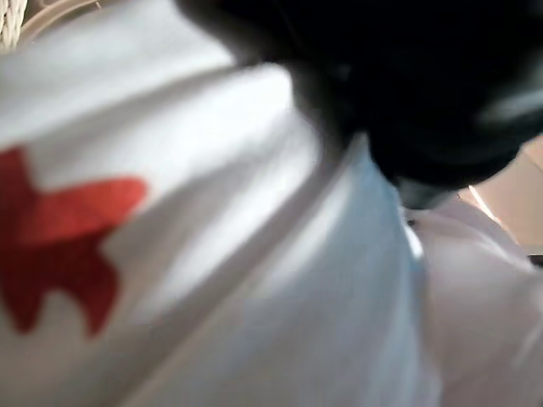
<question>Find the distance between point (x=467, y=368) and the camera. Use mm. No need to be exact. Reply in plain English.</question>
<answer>The photo places point (x=467, y=368) at a depth of 83 mm.</answer>
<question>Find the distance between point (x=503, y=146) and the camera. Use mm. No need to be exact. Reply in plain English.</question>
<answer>The photo places point (x=503, y=146) at a depth of 69 mm.</answer>
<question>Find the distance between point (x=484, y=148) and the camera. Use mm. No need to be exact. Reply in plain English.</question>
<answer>The photo places point (x=484, y=148) at a depth of 70 mm.</answer>
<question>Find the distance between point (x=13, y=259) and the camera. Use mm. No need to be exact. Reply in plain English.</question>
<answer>The photo places point (x=13, y=259) at a depth of 64 mm.</answer>
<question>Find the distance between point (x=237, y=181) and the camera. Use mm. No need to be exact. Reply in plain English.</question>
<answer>The photo places point (x=237, y=181) at a depth of 75 mm.</answer>
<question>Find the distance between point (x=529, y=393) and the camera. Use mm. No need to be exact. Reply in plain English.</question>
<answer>The photo places point (x=529, y=393) at a depth of 84 mm.</answer>
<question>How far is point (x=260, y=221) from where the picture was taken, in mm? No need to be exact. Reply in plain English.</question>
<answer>The depth of point (x=260, y=221) is 74 mm.</answer>
